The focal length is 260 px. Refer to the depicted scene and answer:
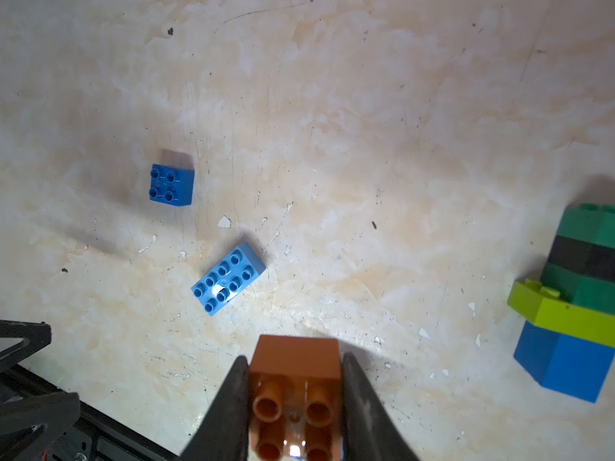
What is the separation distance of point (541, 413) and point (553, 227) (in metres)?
0.14

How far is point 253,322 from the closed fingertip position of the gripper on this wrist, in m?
0.17

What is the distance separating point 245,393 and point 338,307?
0.16 m

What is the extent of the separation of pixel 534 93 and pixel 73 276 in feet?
1.51

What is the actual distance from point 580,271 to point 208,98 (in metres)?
0.30

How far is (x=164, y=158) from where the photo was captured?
0.798ft

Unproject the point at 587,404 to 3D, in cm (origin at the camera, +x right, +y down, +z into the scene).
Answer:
(21.6, 12.5, 21.9)

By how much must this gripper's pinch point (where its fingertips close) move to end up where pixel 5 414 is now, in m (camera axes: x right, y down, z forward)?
(-0.137, 0.034, 0.019)

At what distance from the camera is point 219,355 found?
0.868 feet

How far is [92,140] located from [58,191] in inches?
2.85

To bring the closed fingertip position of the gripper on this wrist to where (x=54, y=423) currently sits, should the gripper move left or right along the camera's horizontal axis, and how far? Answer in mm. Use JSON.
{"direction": "left", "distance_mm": 131}

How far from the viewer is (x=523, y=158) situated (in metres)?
0.20

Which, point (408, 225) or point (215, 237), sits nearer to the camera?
point (408, 225)

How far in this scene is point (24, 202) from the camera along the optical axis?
0.907 ft

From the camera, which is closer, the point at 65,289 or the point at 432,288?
the point at 432,288

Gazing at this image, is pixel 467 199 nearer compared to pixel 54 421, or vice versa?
pixel 54 421

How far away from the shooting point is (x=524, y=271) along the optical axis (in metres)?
0.21

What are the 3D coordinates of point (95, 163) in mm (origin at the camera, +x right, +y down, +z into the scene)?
(-222, -66, 255)

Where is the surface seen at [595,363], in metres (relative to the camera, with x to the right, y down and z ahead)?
(0.187, 0.081, 0.183)

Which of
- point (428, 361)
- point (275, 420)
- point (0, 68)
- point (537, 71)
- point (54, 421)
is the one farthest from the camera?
point (0, 68)

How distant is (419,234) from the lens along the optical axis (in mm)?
219

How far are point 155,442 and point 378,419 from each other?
34.9 cm

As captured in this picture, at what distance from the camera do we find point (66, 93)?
0.817ft

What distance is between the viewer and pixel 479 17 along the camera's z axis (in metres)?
0.19

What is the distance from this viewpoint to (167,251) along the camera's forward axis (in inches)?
10.12

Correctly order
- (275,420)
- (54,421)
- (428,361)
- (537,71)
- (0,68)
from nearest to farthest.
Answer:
1. (275,420)
2. (54,421)
3. (537,71)
4. (428,361)
5. (0,68)

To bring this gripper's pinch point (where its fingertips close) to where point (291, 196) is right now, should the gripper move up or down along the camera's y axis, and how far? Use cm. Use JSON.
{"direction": "up", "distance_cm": 7.6}
